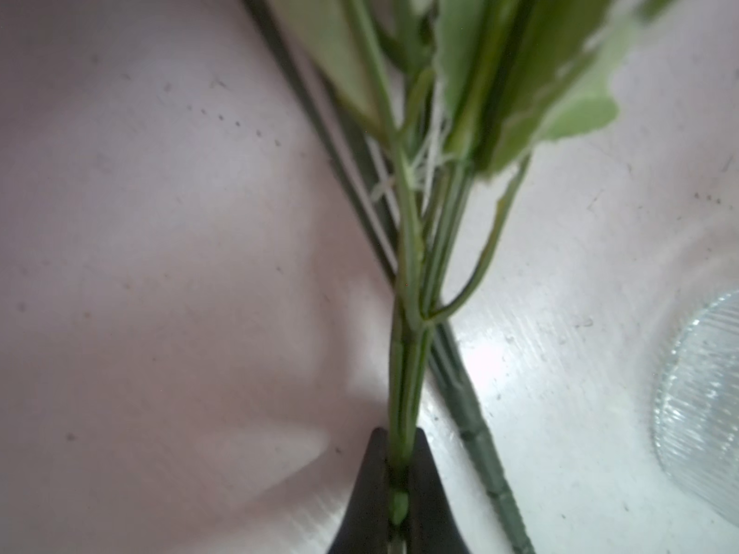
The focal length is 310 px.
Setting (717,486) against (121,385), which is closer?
(121,385)

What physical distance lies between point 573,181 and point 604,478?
10.7cm

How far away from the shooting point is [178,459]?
90 mm

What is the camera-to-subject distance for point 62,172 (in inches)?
3.05

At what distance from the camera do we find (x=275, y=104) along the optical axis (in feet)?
0.266

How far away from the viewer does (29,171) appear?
77 mm

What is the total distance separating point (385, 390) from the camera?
3.79 inches

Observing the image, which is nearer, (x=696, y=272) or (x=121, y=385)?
(x=121, y=385)

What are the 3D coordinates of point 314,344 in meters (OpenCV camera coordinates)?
(-0.015, 0.018, 0.091)

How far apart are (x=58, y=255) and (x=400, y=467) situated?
0.097 meters

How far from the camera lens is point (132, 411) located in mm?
87

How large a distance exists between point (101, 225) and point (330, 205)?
2.12 inches

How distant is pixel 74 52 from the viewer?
2.94 inches

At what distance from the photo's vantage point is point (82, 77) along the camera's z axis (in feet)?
0.248

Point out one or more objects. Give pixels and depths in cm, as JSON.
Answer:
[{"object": "thin green stem", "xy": [403, 374], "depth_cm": 8.1}]

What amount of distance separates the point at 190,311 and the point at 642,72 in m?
0.153

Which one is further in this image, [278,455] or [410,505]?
[278,455]

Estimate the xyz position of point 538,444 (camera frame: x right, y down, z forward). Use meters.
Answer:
(0.061, 0.056, 0.107)
